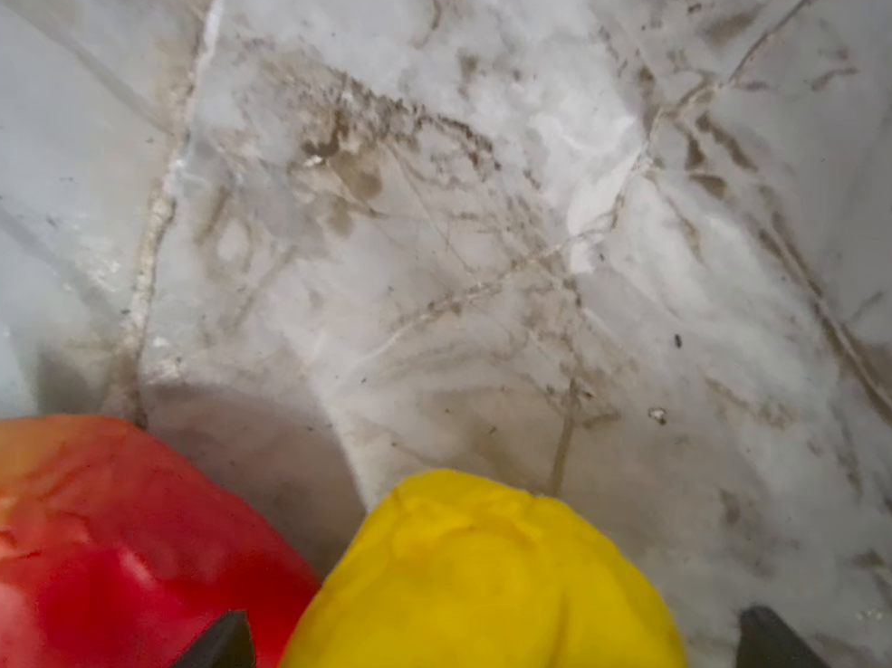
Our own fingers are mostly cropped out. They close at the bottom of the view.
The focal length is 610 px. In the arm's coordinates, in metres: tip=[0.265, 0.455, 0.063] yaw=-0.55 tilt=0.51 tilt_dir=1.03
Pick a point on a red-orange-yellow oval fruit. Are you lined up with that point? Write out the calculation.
Red-orange-yellow oval fruit: at (60, 554)
Going straight down, the gripper lands at: (489, 642)
Gap right in the image ≈ -0.063 m
Gap up in the image ≈ 0.015 m
Image right, in the arm's axes = (cos(yaw), sin(yaw)) = (cos(-0.55), sin(-0.55)) = (0.853, -0.523)
Image up, in the arm's axes = (-sin(yaw), cos(yaw)) = (0.523, 0.853)
Move = gap right · image right + gap up · image up = -0.063 · (0.853, -0.523) + 0.015 · (0.523, 0.853) = (-0.046, 0.046) m
Goal = tip + move = (0.265, 0.455) + (-0.046, 0.046) = (0.219, 0.501) m
Length of the move = √((-0.046)² + 0.046²) = 0.065 m
Lined up (within 0.02 m)? 0.065 ≥ 0.02, so no
